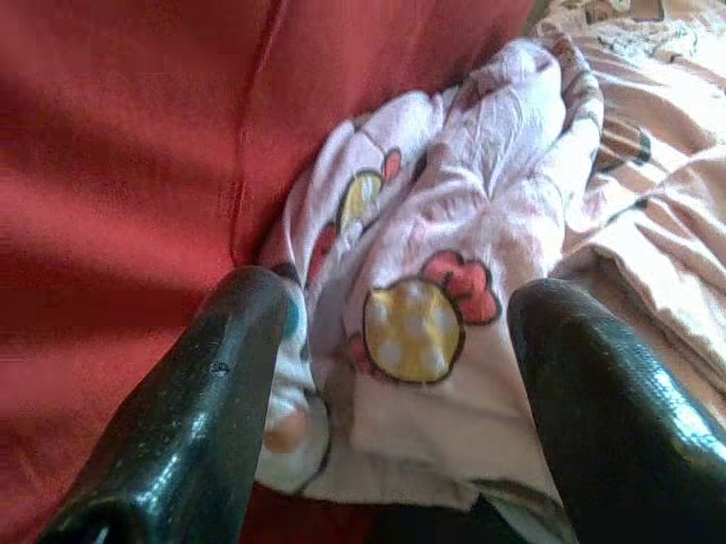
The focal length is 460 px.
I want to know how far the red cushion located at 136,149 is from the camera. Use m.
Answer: 0.151 m
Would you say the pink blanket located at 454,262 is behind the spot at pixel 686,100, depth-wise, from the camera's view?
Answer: no
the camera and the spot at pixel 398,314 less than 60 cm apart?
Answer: yes
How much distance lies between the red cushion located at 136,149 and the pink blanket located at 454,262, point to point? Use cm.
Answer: 18.9 cm
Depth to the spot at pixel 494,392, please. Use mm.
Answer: 260 mm
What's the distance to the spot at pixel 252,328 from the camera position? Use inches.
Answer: 3.1 in
